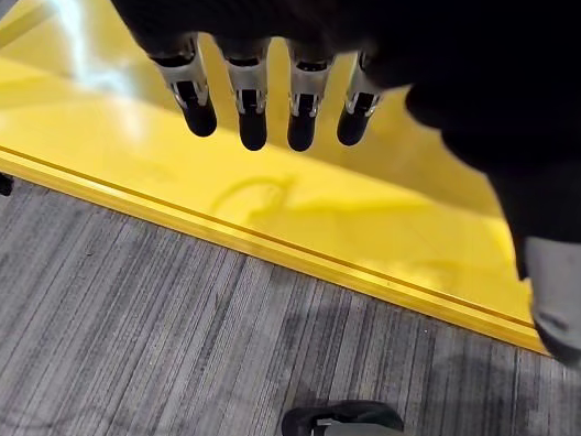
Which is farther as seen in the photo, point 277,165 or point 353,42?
point 277,165

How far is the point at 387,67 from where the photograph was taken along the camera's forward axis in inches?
2.69

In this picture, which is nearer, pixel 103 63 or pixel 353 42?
pixel 353 42

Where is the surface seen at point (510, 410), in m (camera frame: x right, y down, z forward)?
(0.356, 0.313, 0.569)

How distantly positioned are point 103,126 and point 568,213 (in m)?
0.56

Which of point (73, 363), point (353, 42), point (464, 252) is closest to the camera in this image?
point (353, 42)

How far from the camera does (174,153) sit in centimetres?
49.6

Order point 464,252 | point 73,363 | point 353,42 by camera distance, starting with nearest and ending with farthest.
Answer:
point 353,42 < point 464,252 < point 73,363

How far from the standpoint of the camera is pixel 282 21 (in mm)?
73

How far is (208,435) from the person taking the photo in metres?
0.53

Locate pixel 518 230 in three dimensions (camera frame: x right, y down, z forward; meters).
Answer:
(0.049, 0.003, 0.076)

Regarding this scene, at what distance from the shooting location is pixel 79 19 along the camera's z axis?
0.56 metres

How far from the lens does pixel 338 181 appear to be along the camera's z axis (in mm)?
485

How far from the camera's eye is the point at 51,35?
0.54m

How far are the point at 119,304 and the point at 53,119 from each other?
1.023 ft

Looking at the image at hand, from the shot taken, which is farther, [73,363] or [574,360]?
[73,363]

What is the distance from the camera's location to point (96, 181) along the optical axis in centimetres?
46.3

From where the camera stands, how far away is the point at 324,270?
1.451 ft

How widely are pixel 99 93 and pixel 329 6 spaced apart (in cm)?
56.1

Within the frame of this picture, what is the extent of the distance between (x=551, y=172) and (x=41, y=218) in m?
0.77

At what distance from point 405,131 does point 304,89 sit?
41.9 centimetres

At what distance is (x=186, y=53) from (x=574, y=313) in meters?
0.12

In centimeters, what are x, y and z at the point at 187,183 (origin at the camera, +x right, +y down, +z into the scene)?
(-14.5, -4.9, 47.8)
